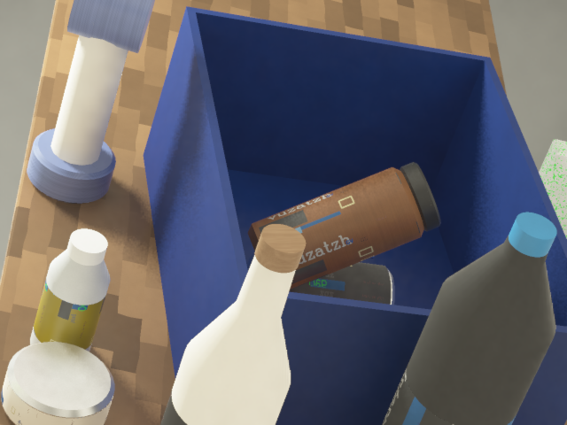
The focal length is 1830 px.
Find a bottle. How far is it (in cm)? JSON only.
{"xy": [73, 292], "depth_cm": 144.5}
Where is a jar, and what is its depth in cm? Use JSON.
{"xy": [358, 220], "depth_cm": 150.0}
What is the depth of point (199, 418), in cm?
124.5
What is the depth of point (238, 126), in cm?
174.5
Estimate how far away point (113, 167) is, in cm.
167.5
